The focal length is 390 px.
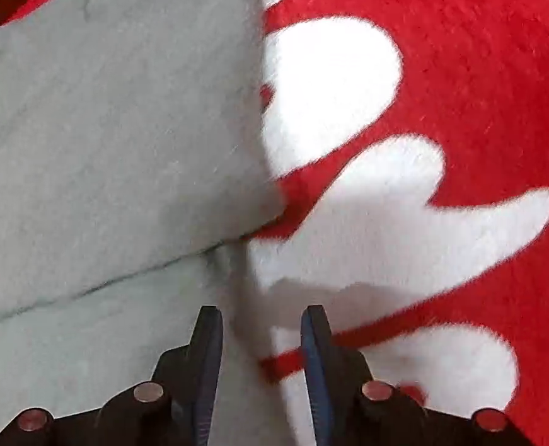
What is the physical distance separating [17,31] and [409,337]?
30.3cm

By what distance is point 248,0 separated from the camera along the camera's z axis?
15.7cm

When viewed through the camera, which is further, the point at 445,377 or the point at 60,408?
the point at 60,408

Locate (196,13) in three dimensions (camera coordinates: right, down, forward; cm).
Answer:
(-3.6, -10.1, 16.5)

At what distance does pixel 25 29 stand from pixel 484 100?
28.2 centimetres

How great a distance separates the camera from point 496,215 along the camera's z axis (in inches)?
5.44

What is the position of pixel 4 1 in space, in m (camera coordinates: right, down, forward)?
(-0.198, -0.164, 0.200)

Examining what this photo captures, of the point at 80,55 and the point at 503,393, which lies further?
the point at 80,55

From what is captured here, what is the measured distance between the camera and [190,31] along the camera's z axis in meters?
0.165

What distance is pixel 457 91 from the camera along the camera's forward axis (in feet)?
0.485

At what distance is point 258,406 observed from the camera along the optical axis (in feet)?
0.477

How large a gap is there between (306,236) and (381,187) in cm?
3.6

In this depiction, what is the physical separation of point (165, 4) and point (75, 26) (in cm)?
6.5

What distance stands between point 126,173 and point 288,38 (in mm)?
96

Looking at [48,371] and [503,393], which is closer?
[503,393]

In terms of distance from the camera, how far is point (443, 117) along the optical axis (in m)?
0.148

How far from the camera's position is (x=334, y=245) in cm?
15.1

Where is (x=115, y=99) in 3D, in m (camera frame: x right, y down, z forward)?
(-0.078, -0.061, 0.173)

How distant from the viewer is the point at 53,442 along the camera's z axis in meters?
0.062

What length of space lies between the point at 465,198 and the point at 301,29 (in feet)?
0.338

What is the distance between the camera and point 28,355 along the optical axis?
179 mm
